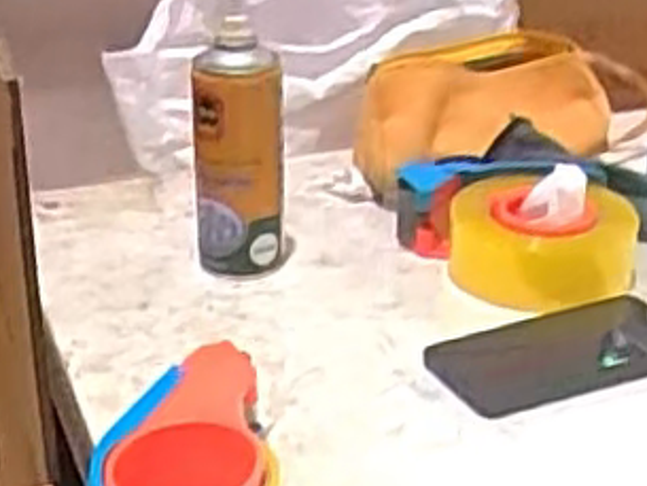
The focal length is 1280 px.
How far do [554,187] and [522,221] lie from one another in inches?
1.40

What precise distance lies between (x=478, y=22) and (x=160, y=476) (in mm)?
660

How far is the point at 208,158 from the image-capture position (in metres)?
0.91

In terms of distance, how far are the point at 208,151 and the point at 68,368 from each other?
182 mm

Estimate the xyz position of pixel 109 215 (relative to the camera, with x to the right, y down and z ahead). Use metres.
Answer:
(-0.178, -0.023, 1.059)

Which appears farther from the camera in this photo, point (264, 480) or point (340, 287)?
point (340, 287)

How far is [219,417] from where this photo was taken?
26.80 inches

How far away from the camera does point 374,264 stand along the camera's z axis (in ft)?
3.21

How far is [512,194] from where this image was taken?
0.93 metres

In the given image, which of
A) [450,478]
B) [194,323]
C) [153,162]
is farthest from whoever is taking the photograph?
[153,162]

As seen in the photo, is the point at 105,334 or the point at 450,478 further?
the point at 105,334

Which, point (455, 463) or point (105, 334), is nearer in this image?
point (455, 463)

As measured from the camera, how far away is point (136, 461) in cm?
64.8

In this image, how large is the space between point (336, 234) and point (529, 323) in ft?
0.66

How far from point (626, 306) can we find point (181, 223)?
365 mm

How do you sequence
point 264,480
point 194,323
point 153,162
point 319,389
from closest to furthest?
point 264,480
point 319,389
point 194,323
point 153,162

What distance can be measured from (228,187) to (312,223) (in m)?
0.13

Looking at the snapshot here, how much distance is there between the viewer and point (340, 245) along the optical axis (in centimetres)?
99.4

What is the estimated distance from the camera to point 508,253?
35.32 inches

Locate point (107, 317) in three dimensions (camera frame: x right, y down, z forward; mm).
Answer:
(-154, 53, 910)

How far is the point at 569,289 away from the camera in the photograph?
2.929 feet

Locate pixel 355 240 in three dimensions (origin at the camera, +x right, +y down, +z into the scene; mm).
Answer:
(25, -2, 1004)

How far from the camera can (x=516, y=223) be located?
0.91m
